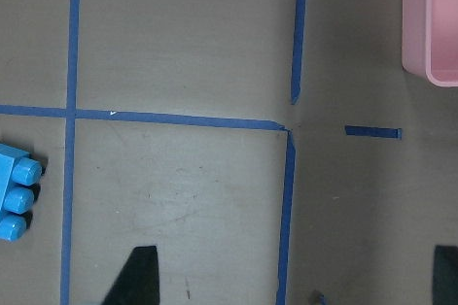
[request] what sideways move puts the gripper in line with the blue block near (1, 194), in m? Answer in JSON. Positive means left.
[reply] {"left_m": 0.285}
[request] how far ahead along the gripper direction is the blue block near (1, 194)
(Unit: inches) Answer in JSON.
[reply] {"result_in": 11.5}
